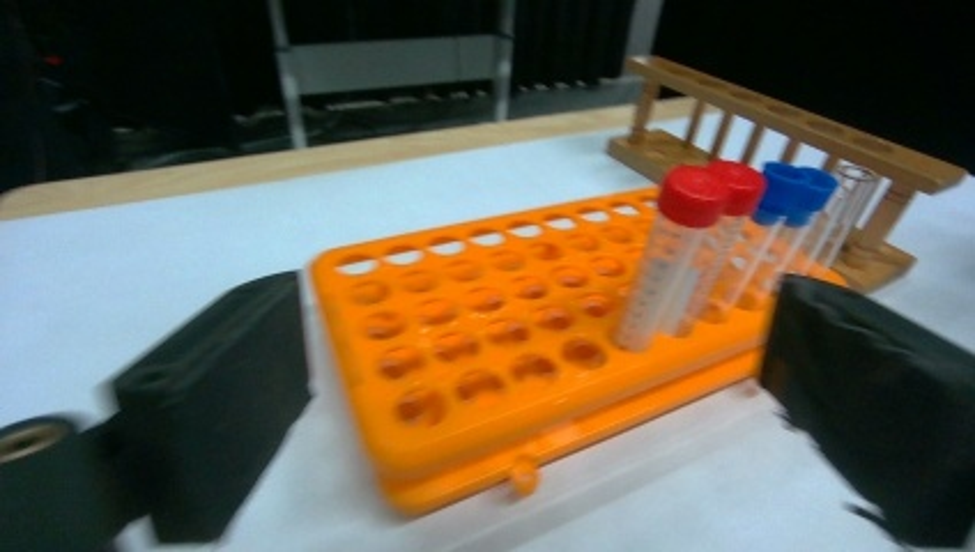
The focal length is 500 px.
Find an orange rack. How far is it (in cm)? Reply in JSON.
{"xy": [472, 307], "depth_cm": 21.7}
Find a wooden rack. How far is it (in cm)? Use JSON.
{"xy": [651, 150], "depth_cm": 44.1}
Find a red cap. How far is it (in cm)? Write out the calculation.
Position in the image: (693, 201)
Edges: (663, 189), (723, 204)
Apparent span = sqrt((723 - 663)^2 + (204 - 189)^2) = 62 px
Real span: about 1.7 cm
Depth = focal length * real span / apparent span = 500 * 1.7 / 62 = 13.7 cm
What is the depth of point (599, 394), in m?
0.186
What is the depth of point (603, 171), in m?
0.435
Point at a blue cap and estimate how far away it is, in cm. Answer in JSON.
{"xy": [822, 182], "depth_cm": 18.6}
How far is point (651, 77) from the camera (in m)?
0.399
